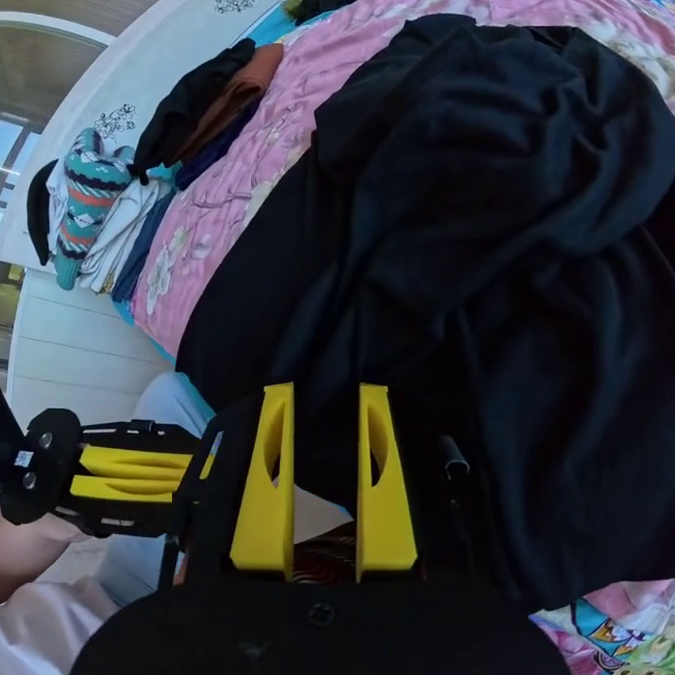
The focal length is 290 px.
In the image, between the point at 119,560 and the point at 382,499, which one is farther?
the point at 119,560

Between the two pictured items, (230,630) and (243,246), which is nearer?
(230,630)

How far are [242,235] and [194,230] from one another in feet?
0.62

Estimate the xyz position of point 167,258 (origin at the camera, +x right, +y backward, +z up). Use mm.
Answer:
(-313, -486, 157)

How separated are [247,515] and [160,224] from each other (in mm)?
724

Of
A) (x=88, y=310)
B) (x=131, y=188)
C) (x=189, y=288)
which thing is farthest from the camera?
(x=88, y=310)

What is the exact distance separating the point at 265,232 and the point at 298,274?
7.6 centimetres

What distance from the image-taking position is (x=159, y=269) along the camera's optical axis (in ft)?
1.67

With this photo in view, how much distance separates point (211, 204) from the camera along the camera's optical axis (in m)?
0.42

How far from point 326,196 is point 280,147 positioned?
17.3 cm

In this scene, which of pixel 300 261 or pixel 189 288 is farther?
pixel 189 288

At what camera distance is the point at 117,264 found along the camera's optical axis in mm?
636

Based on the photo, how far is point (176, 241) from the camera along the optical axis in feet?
1.55

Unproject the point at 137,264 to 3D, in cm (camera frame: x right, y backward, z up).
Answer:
(-51.4, -65.0, 20.8)

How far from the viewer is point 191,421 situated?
38.5 centimetres

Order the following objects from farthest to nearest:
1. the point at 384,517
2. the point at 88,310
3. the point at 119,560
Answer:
the point at 88,310, the point at 119,560, the point at 384,517

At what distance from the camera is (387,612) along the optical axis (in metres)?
0.04

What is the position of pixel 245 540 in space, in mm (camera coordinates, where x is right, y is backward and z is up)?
(-21, -55, -46)

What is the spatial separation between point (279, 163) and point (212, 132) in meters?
0.32

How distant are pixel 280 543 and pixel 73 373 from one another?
4.969ft

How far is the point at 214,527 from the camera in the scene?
0.06 metres

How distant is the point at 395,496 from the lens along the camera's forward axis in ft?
0.22

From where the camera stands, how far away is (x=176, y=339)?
413 millimetres
